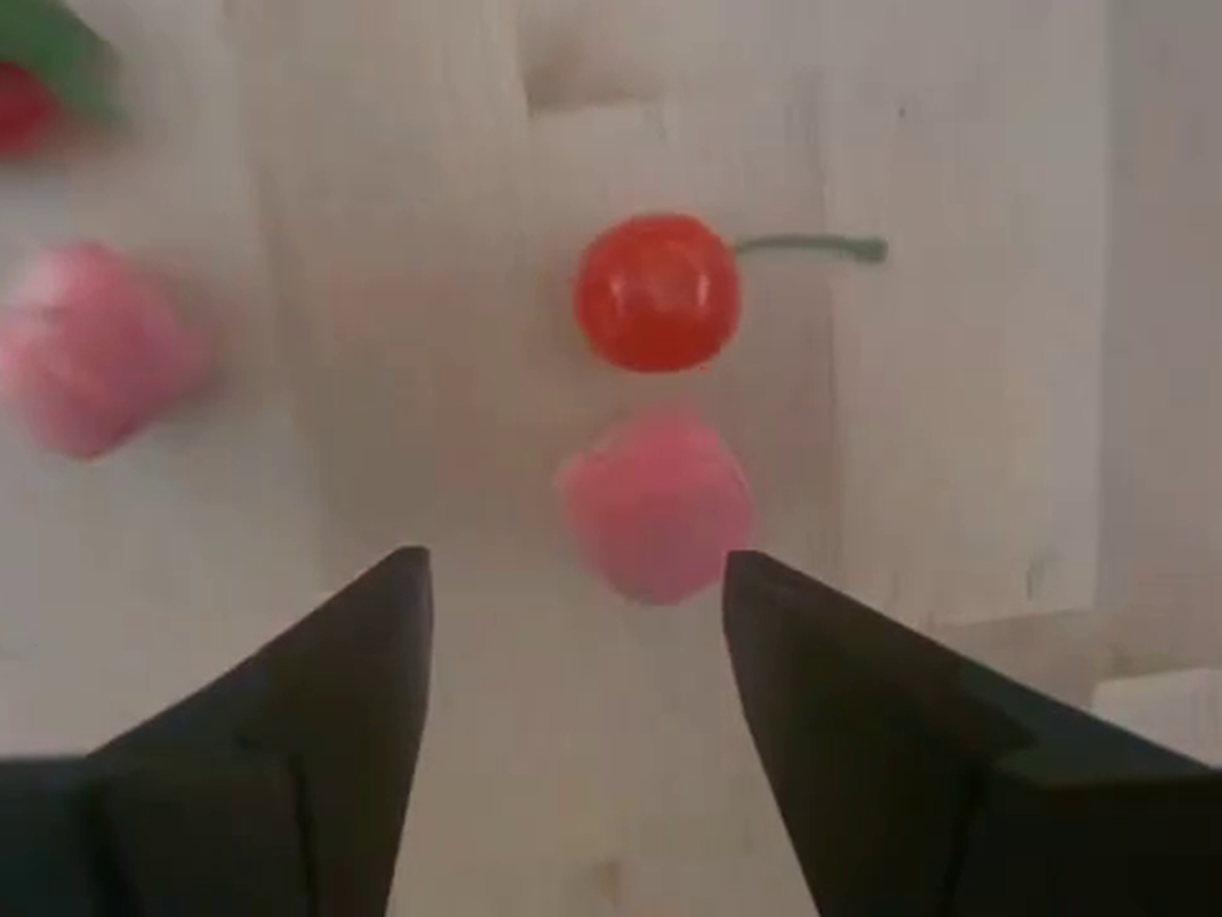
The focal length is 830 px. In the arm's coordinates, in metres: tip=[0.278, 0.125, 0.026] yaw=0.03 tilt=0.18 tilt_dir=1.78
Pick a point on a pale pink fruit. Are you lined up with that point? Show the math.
Pale pink fruit: at (655, 487)
Spot straight below the gripper: (583, 529)
Gap right in the picture ≈ 0.011 m
Gap up in the picture ≈ 0.008 m
Picture right, in the arm's axes = (cos(yaw), sin(yaw)) = (cos(0.03), sin(0.03)) = (1.000, 0.030)
Picture up, in the arm's axes = (-sin(yaw), cos(yaw)) = (-0.030, 1.000)
Move = gap right * picture right + gap up * picture up = 0.011 * (1.000, 0.030) + 0.008 * (-0.030, 1.000) = (0.011, 0.008) m
Goal = tip + move = (0.278, 0.125) + (0.011, 0.008) = (0.289, 0.133) m
Length of the move = sqrt(0.011^2 + 0.008^2) = 0.014 m
Lined up (within 0.02 m)? 0.014 < 0.02, so yes
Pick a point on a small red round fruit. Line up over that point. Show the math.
Small red round fruit: at (655, 289)
Spot straight below the gripper: (583, 529)
Gap right in the picture ≈ 0.009 m
Gap up in the picture ≈ 0.040 m
Picture right, in the arm's axes = (cos(yaw), sin(yaw)) = (cos(0.03), sin(0.03)) = (1.000, 0.030)
Picture up, in the arm's axes = (-sin(yaw), cos(yaw)) = (-0.030, 1.000)
Move = gap right * picture right + gap up * picture up = 0.009 * (1.000, 0.030) + 0.040 * (-0.030, 1.000) = (0.008, 0.040) m
Goal = tip + move = (0.278, 0.125) + (0.008, 0.040) = (0.286, 0.165) m
Length of the move = sqrt(0.008^2 + 0.040^2) = 0.041 m
Lined up already (within 0.02 m)? 0.041 >= 0.02, so no
